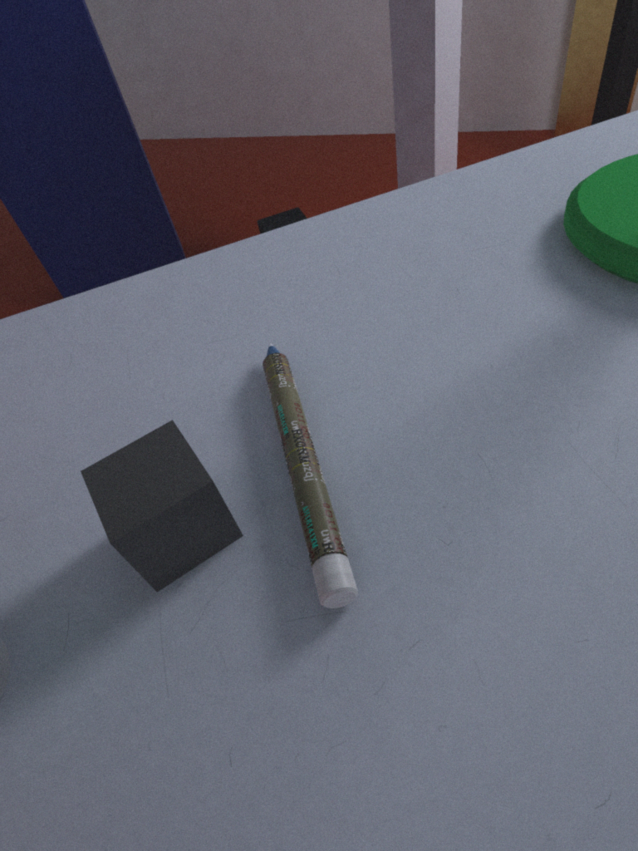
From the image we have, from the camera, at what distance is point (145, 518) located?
16.1 cm

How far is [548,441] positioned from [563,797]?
11.7cm

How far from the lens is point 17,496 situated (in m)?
0.227

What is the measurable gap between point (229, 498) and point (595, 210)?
0.798 ft

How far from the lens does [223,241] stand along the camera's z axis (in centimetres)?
237.2

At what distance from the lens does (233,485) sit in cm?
21.1

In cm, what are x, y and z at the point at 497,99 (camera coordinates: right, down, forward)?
(91.1, -166.8, 258.3)

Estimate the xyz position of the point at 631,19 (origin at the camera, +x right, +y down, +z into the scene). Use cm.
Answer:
(94.5, -122.6, 152.6)

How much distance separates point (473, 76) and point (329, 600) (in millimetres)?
3101

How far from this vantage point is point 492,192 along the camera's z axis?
340 mm

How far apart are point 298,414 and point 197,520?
0.215 feet

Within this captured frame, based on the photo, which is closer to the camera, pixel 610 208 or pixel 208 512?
pixel 208 512

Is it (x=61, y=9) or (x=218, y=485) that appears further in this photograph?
(x=61, y=9)

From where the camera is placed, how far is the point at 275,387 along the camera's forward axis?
0.229 metres

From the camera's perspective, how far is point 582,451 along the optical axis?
194 millimetres

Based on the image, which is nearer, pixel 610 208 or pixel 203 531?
pixel 203 531

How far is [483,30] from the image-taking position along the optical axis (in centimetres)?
240.2

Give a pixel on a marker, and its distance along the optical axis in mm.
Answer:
(309, 487), 188 mm
